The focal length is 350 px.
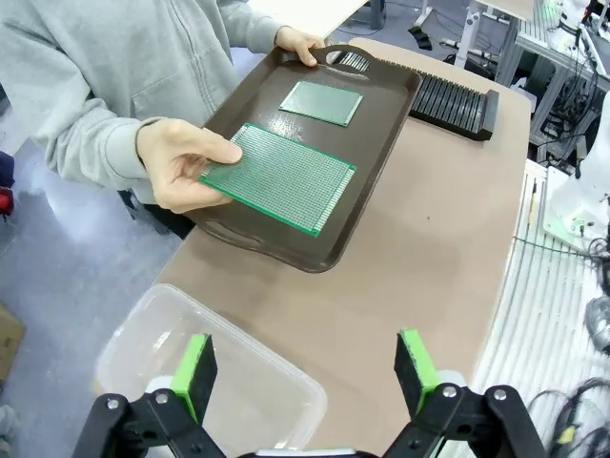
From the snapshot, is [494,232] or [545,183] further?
[545,183]

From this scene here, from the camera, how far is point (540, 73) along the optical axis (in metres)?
1.74

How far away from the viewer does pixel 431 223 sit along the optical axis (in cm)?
64.8

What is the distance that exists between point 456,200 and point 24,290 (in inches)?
88.46

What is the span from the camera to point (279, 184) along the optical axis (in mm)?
366

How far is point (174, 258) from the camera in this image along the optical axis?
641mm

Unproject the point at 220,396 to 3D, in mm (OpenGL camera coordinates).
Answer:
(-141, -270, -511)

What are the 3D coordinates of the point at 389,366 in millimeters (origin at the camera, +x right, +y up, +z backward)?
(137, -221, -526)

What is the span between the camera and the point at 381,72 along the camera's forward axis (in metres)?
0.55

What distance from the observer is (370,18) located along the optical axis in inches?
100.31

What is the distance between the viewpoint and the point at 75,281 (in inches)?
62.19

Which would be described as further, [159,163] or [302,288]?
[302,288]

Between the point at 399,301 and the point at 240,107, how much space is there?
0.43 meters

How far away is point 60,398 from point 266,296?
1.53m

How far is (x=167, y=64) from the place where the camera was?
1.653 feet

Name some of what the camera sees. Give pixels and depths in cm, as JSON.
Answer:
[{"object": "wrists", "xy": [280, 36], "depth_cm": 58.6}, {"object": "box", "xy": [258, 389], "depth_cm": 51.4}]

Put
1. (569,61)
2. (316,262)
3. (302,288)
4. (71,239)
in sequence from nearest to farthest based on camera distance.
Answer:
1. (316,262)
2. (302,288)
3. (569,61)
4. (71,239)

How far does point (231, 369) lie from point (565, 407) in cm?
74.1
